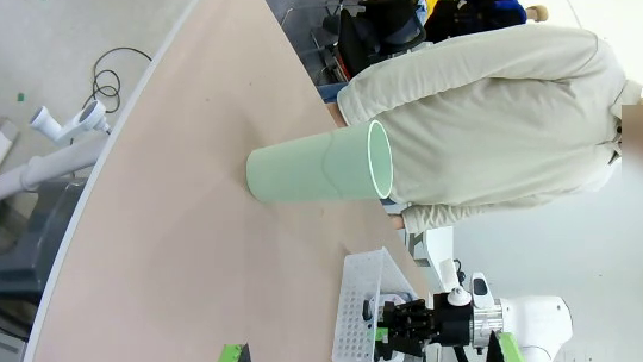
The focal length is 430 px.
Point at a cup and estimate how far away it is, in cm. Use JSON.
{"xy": [312, 169], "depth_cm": 46.1}
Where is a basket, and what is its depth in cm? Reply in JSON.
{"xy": [355, 307], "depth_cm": 70.9}
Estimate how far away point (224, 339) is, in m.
0.440
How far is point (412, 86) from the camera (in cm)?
80.5
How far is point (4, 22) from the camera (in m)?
0.901
